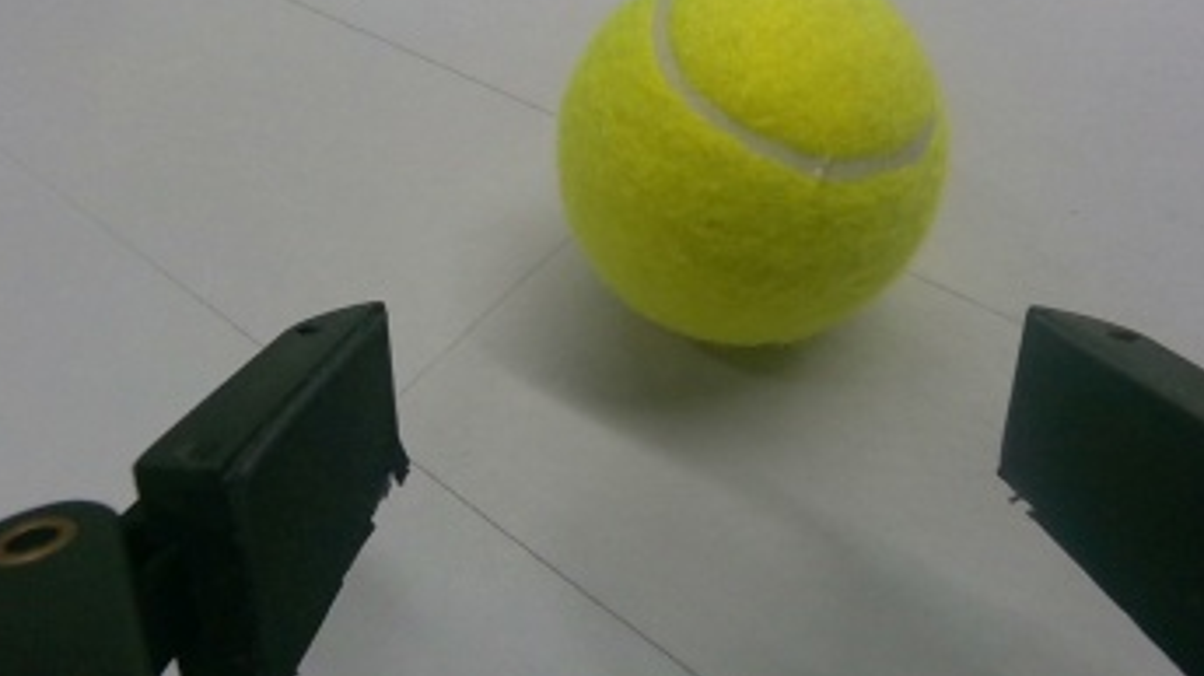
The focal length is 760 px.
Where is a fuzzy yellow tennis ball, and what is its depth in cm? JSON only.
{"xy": [757, 134], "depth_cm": 10.5}
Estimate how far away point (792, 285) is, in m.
0.113
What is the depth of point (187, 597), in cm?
6.5
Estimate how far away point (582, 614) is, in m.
0.119
